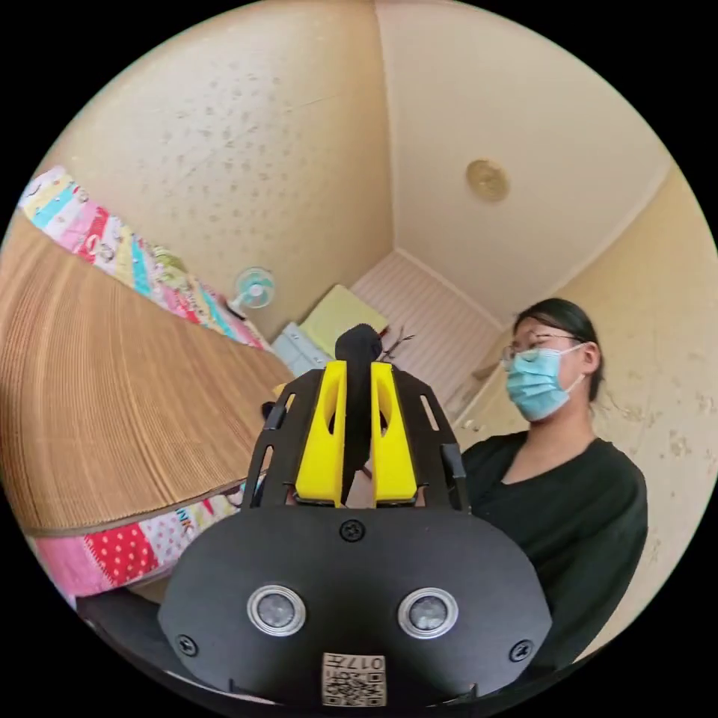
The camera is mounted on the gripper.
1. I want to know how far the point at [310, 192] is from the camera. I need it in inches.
87.9 in
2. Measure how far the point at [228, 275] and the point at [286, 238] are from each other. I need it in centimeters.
96.2 cm
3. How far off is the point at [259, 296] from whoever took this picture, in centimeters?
237.6 cm
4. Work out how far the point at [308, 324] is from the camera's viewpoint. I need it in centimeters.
394.0 cm
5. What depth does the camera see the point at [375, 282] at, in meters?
4.322 m
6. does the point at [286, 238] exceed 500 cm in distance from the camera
Nope
